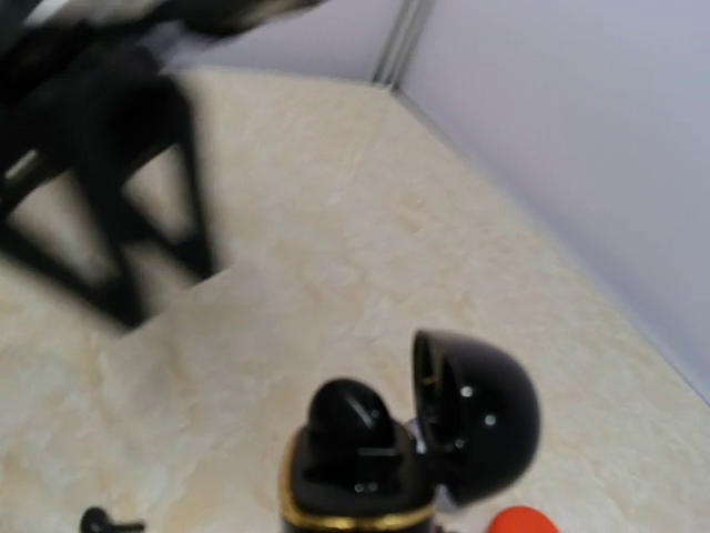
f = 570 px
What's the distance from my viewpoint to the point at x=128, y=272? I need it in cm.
The point at x=128, y=272 sits 17.9 centimetres from the camera.

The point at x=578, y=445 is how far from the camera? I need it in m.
The distance from the camera to the point at x=578, y=445 is 0.404 metres.

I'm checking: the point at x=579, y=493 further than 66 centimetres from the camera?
Nope.

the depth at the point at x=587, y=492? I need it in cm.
The point at x=587, y=492 appears at a camera distance of 37.0 centimetres.

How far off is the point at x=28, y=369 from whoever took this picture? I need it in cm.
The point at x=28, y=369 appears at a camera distance of 29.9 centimetres.

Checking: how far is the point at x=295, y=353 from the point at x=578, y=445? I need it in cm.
The Euclidean distance from the point at x=295, y=353 to the point at x=578, y=445 measures 22.6 centimetres.

